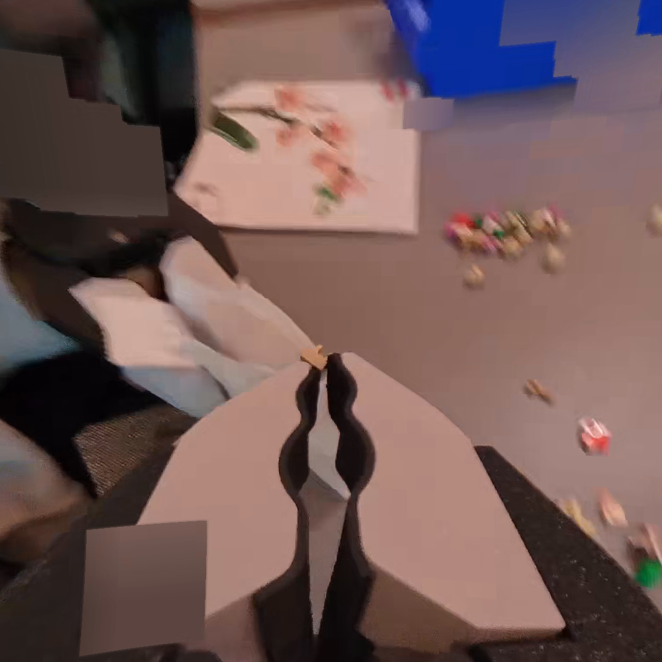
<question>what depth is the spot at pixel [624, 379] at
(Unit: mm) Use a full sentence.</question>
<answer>The spot at pixel [624, 379] has a depth from the camera of 258 mm.</answer>
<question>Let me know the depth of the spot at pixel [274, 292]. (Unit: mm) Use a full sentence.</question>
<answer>Along the camera's viewing axis, the spot at pixel [274, 292] is 317 mm out.</answer>
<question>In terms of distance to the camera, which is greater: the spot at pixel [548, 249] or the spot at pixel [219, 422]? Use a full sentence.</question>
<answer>Of the spot at pixel [548, 249] and the spot at pixel [219, 422], the one with the larger depth is the spot at pixel [548, 249].</answer>
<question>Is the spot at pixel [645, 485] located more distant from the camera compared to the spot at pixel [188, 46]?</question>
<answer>No.</answer>
